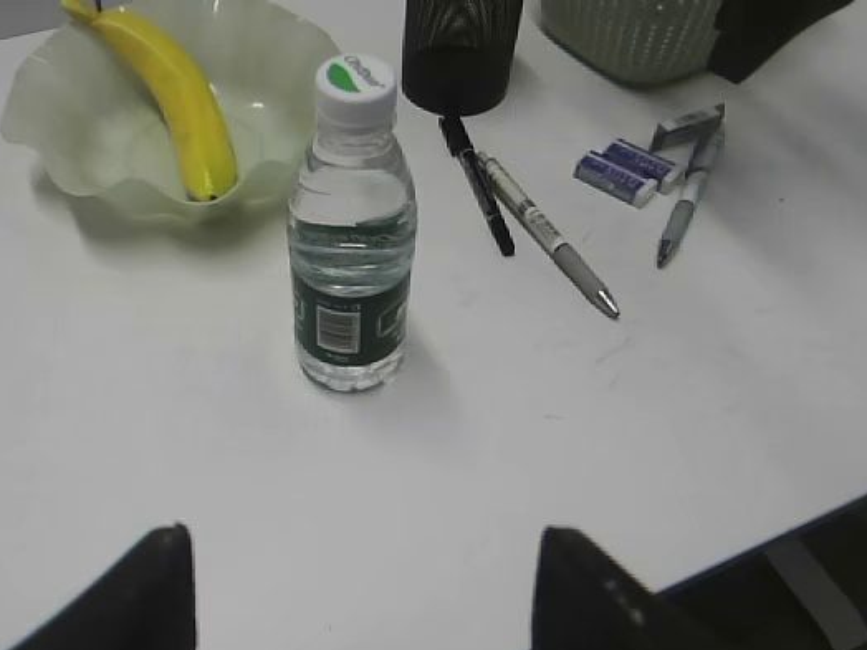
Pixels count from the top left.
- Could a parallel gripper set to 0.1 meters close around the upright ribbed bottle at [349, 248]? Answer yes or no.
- yes
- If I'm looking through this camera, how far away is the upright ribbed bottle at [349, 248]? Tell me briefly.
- The distance from the camera to the upright ribbed bottle at [349, 248] is 0.347 meters.
